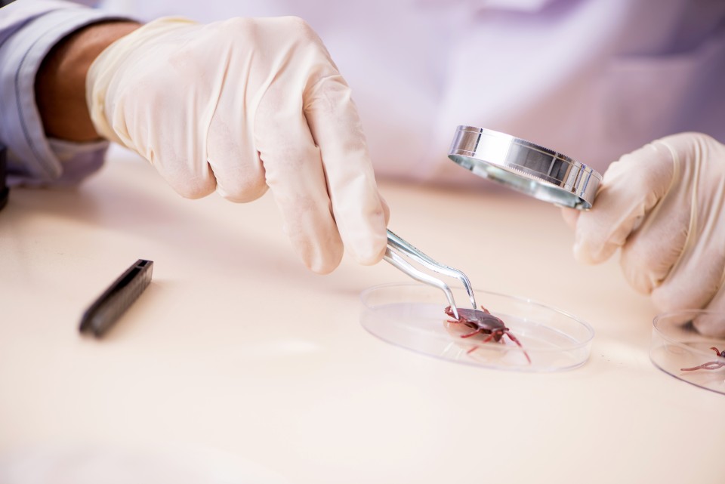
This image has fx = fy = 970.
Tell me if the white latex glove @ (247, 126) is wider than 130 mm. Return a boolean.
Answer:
false
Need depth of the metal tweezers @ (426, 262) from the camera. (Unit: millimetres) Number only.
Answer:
398
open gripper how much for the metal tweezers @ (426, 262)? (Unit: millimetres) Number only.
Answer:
11
